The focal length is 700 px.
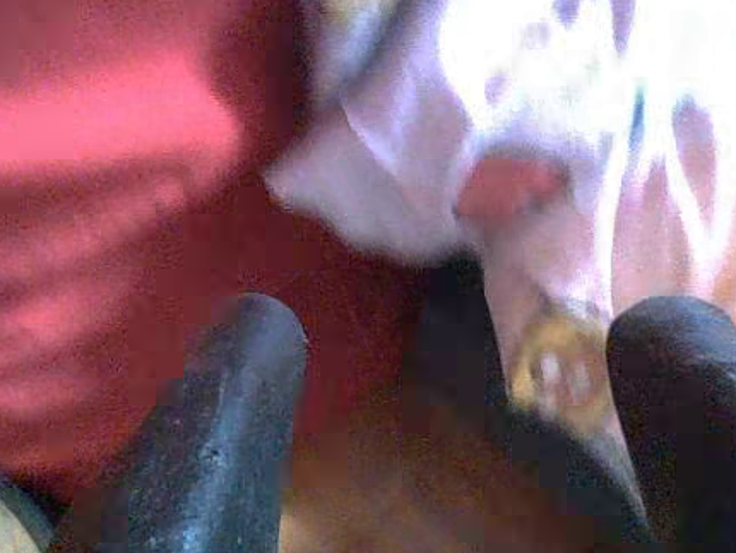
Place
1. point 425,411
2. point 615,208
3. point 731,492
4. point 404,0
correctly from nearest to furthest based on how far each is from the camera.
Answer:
point 731,492 → point 404,0 → point 615,208 → point 425,411

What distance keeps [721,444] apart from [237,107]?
10.96 inches

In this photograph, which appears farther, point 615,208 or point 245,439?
point 615,208

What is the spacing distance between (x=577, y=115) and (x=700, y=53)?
0.238 feet

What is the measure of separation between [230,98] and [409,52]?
0.08m

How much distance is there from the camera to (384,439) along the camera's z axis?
784 millimetres

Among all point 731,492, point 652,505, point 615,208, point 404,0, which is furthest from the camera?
point 615,208

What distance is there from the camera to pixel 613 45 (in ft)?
0.97

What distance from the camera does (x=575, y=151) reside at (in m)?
0.30

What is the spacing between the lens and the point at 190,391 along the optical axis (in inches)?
2.93

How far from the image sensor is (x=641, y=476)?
9.2 cm

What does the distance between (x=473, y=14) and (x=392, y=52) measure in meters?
0.04

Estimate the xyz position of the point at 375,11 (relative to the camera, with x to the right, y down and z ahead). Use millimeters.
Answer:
(3, -104, 271)

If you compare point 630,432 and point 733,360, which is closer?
point 733,360

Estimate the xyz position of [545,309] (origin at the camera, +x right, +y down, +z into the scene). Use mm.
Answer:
(88, 16, 339)

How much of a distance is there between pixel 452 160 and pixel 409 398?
1.796 feet

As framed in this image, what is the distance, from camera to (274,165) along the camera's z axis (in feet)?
1.13

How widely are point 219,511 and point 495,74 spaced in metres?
0.26

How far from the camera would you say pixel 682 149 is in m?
0.32

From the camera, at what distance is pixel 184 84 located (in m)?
0.29

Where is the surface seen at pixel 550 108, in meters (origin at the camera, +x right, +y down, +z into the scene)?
(0.078, -0.072, 0.294)

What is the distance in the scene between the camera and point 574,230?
0.33 meters

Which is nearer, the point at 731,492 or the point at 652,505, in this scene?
the point at 731,492
